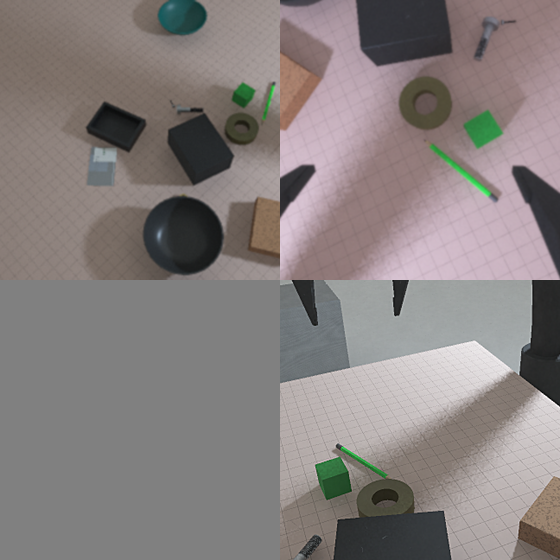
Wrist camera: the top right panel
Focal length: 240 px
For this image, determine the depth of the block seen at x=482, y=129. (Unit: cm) 27.9 centimetres.
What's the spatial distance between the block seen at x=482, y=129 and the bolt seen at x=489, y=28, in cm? 13.5 centimetres.
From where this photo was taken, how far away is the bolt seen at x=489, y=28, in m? 0.300 metres.
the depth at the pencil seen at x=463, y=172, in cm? 30.6 centimetres.
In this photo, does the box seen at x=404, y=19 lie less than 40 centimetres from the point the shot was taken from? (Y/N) Y.
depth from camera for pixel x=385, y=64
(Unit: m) 0.337 metres.
